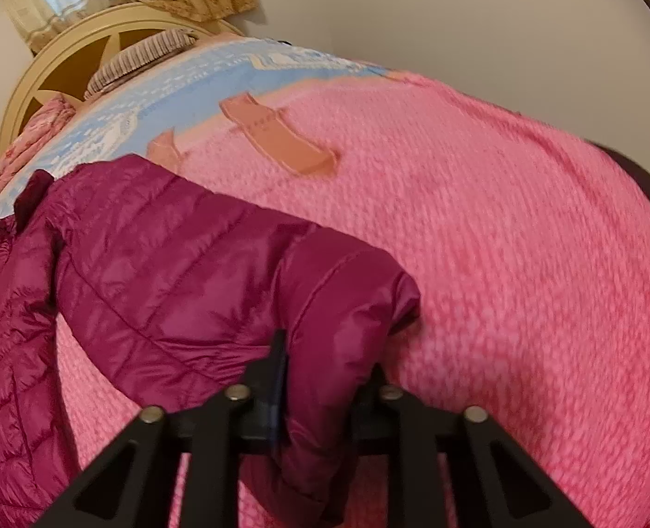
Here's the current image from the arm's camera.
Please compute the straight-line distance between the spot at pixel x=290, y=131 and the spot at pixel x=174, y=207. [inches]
About 4.6in apart.

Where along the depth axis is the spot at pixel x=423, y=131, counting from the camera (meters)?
The camera is 0.204m from the spot at pixel x=423, y=131.

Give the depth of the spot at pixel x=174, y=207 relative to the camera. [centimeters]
It's roughly 17.0cm from the lens.

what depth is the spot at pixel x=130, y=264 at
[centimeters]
Roughly 15.2cm.

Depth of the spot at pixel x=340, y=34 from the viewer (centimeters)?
That's 136.0cm.

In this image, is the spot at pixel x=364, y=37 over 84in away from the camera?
No.

